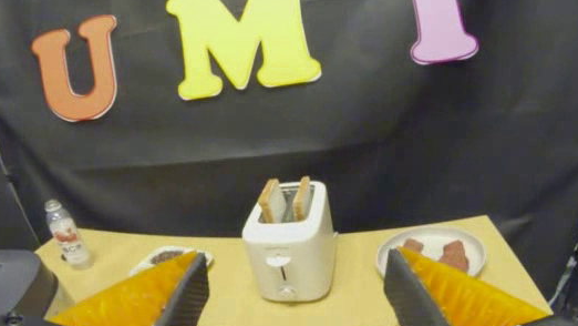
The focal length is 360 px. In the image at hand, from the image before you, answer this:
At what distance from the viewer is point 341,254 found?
0.682 metres

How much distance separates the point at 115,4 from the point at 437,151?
0.919m

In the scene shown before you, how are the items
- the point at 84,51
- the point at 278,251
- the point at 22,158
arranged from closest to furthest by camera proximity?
the point at 278,251, the point at 84,51, the point at 22,158

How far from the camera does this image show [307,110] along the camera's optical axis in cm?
81.1

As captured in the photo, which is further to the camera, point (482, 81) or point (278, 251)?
point (482, 81)

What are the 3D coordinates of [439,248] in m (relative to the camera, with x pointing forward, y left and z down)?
(0.617, -0.280, 0.191)

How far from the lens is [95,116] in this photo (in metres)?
0.858

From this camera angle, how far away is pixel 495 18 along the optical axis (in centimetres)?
67.8

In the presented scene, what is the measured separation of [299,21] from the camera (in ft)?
2.501

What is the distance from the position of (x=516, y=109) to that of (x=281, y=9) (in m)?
0.634

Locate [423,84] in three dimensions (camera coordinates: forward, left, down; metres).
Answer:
(0.752, -0.306, -0.194)

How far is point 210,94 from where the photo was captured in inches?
32.93

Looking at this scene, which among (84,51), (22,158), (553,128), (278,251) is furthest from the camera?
(22,158)

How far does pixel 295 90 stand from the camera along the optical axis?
809mm

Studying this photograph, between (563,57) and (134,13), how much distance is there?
43.68 inches

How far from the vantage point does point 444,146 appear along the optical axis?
2.614ft

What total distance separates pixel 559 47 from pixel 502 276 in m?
0.643

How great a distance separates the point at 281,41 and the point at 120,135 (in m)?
0.507

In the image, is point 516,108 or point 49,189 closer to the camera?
point 516,108

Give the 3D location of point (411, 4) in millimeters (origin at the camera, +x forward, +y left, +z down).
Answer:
(699, -280, -396)

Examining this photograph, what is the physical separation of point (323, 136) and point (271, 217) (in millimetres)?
310

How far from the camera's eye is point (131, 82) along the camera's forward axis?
83.4 cm

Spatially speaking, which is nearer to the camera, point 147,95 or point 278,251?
point 278,251
